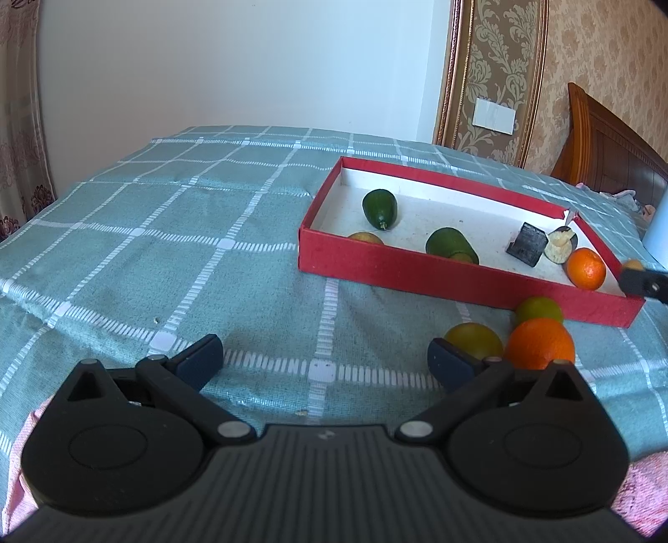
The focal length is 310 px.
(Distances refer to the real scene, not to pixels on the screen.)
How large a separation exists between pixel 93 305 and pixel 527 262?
35.8 centimetres

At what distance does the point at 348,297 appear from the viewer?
0.202 meters

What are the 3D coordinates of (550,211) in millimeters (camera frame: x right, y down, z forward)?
(290, -68, 322)

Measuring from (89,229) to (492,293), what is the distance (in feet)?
1.163

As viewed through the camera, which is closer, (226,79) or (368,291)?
(368,291)

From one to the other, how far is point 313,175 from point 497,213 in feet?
0.778

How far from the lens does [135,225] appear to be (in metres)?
0.253

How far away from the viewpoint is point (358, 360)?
15.9 centimetres

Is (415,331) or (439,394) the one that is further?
(415,331)

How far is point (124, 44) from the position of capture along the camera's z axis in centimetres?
56.9

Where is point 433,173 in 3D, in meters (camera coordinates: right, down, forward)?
(0.126, -0.106, 0.338)

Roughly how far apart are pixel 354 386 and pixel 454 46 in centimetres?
90.3

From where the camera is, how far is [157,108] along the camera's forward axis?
0.711 meters

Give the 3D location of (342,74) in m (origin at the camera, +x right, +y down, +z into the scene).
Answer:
(0.048, -0.532, 0.759)

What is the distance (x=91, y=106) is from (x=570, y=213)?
3.763 feet

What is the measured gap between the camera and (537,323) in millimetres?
134

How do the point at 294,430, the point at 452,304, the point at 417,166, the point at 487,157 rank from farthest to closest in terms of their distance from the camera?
the point at 487,157, the point at 417,166, the point at 452,304, the point at 294,430

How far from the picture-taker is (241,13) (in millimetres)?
609

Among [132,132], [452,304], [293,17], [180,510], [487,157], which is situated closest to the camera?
[180,510]

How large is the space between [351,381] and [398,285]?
81mm

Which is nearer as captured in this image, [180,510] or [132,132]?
[180,510]

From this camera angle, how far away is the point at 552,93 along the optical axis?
819 millimetres

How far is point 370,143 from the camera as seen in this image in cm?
58.1
